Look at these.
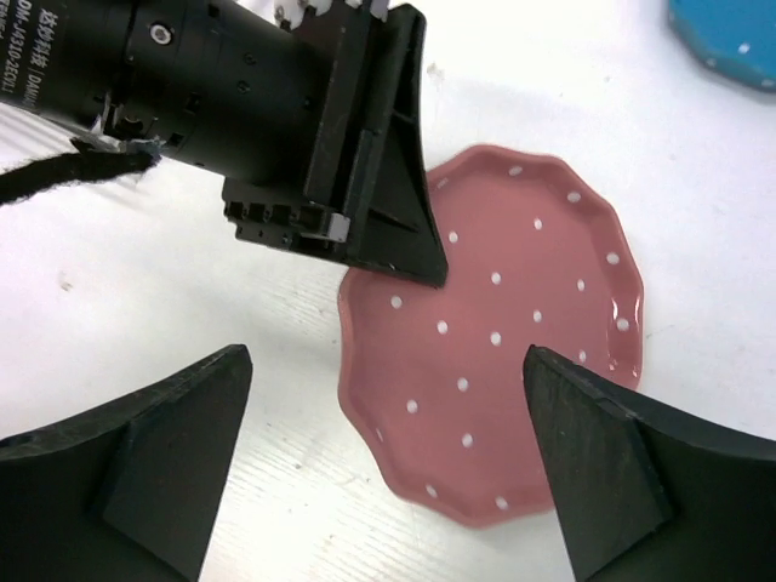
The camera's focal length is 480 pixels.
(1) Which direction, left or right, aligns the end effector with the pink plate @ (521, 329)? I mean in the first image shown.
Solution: right
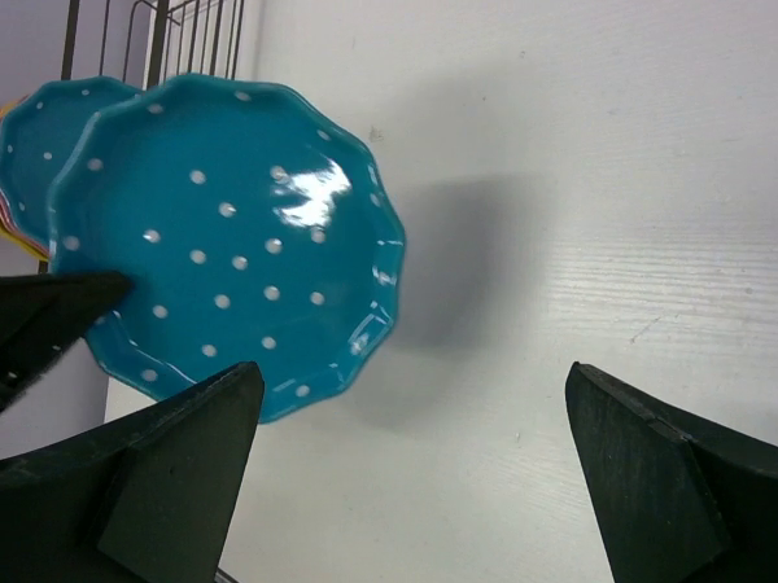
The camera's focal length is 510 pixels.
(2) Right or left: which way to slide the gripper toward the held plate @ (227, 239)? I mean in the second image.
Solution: left
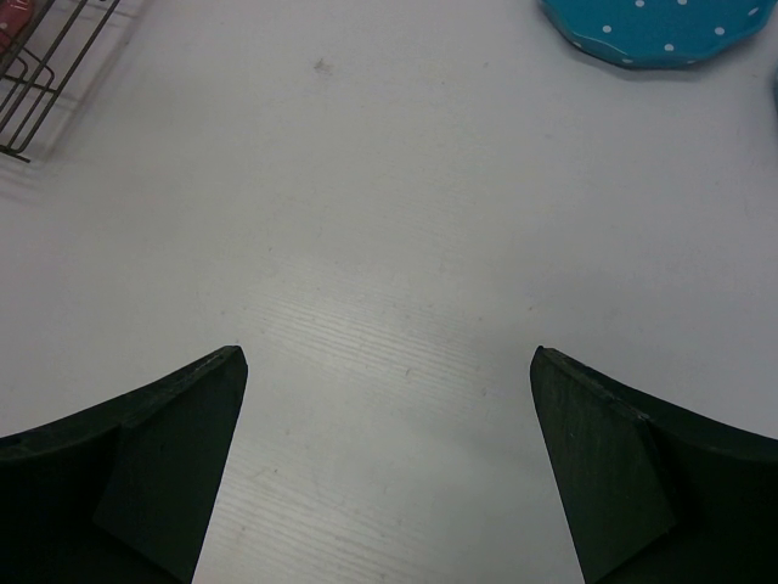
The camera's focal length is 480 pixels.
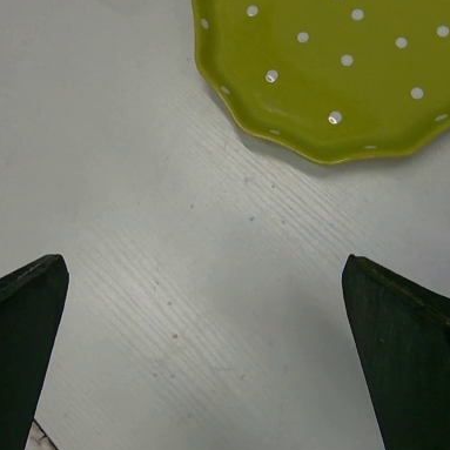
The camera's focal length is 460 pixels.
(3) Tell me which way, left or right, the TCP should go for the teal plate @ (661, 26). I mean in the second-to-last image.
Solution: right
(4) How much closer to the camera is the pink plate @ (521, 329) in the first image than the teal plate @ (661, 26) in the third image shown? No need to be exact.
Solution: 124 mm
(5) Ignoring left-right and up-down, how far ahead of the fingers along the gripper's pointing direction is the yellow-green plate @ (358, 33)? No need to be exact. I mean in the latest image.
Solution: 187 mm
